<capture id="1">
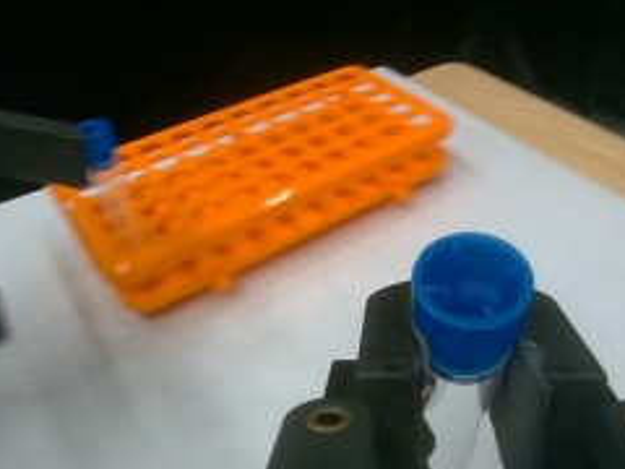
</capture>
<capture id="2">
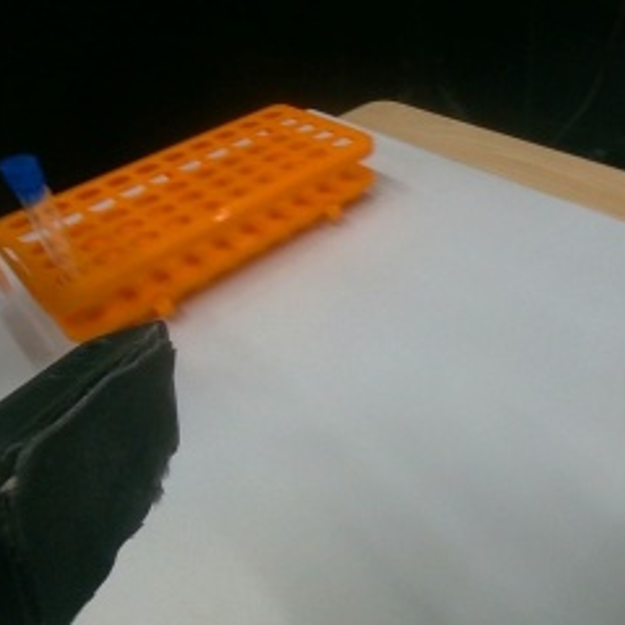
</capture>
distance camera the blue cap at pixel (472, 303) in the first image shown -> About 3.3 inches.
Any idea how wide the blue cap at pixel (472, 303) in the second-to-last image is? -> roughly 0.6 inches
